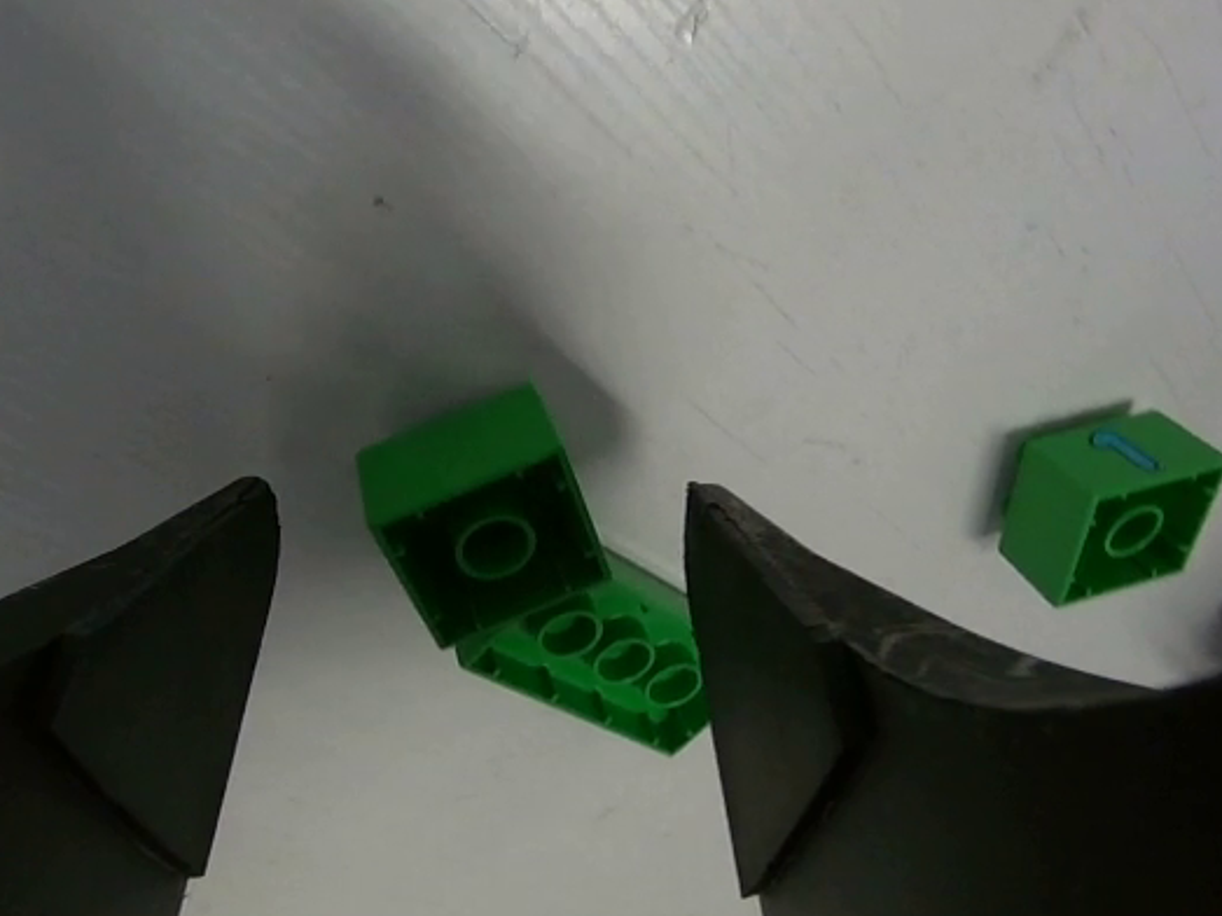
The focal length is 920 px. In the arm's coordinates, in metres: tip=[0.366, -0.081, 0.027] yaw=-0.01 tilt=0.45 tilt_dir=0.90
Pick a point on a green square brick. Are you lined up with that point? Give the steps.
Green square brick: at (477, 519)
Going straight down, the gripper lands at: (477, 502)
Gap right in the image: about -0.002 m
Gap up in the image: about 0.003 m
Image right, in the arm's axes = (cos(yaw), sin(yaw)) = (cos(-0.01), sin(-0.01)) = (1.000, -0.010)
Image up, in the arm's axes = (-sin(yaw), cos(yaw)) = (0.010, 1.000)
Move = gap right * image right + gap up * image up = -0.002 * (1.000, -0.010) + 0.003 * (0.010, 1.000) = (-0.002, 0.003) m
Goal = tip + move = (0.366, -0.081) + (-0.002, 0.003) = (0.364, -0.078) m
Distance to move = sqrt((-0.002)^2 + 0.003^2) = 0.004 m
Lined up (within 0.02 m)? 0.004 < 0.02, so yes
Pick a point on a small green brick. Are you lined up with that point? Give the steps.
Small green brick: at (1113, 496)
Going straight down, the gripper lands at: (477, 502)
Gap right in the image: about 0.122 m
Gap up in the image: about -0.015 m
Image right, in the arm's axes = (cos(yaw), sin(yaw)) = (cos(-0.01), sin(-0.01)) = (1.000, -0.010)
Image up, in the arm's axes = (-sin(yaw), cos(yaw)) = (0.010, 1.000)
Move = gap right * image right + gap up * image up = 0.122 * (1.000, -0.010) + (-0.015) * (0.010, 1.000) = (0.122, -0.016) m
Goal = tip + move = (0.366, -0.081) + (0.122, -0.016) = (0.488, -0.097) m
Distance to move = sqrt(0.122^2 + (-0.016)^2) = 0.123 m
Lined up (within 0.02 m)? 0.123 >= 0.02, so no
